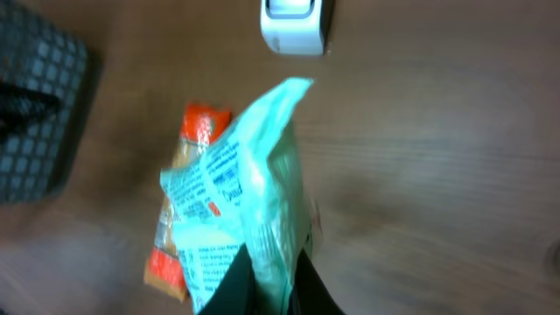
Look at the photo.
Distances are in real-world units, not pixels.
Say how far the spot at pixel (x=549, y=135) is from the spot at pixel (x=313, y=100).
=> 27.0cm.
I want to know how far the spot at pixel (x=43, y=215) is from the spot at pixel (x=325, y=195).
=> 65.3cm.
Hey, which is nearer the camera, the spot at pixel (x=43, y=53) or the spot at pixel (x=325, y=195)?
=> The spot at pixel (x=325, y=195).
